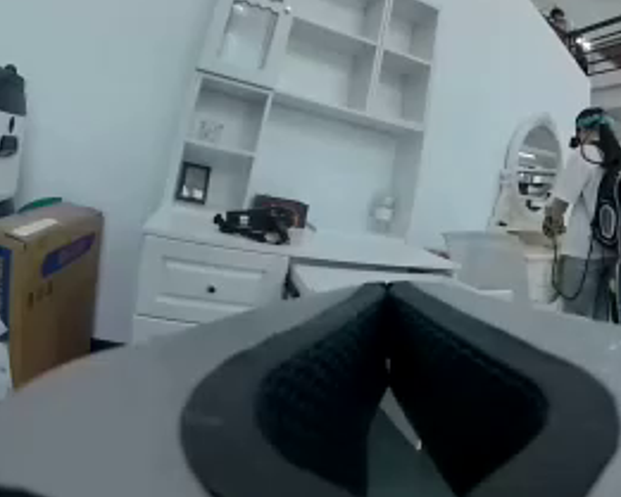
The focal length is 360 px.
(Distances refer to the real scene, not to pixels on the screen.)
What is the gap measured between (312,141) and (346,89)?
0.305 metres

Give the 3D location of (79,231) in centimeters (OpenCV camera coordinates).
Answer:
(-76.9, -1.1, 117.3)

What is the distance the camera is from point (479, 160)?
6.211 ft

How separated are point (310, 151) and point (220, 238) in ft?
2.539

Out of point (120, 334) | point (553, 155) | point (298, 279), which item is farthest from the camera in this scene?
point (553, 155)

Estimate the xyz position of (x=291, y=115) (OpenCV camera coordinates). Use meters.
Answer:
(-0.099, -0.590, 1.563)

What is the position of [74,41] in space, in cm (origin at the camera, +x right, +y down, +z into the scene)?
(-103.2, -76.2, 123.9)

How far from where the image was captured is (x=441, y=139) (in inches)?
70.39

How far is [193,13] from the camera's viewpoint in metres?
1.313

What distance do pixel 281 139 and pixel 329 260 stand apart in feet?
2.396

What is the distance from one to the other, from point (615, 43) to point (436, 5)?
4.042m

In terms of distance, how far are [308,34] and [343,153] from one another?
1.919ft

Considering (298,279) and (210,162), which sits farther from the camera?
(210,162)

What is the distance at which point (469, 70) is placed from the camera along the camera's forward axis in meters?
1.749

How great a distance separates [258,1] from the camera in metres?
1.152

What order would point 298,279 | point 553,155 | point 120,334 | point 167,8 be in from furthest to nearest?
point 553,155 → point 120,334 → point 167,8 → point 298,279

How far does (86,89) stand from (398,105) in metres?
1.443

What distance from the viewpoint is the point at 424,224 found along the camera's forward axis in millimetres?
1871

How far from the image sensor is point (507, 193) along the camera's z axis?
1.961 m

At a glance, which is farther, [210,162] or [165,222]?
[210,162]

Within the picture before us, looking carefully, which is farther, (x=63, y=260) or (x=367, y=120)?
(x=367, y=120)

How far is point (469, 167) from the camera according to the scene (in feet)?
6.183

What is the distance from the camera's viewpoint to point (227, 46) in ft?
3.892
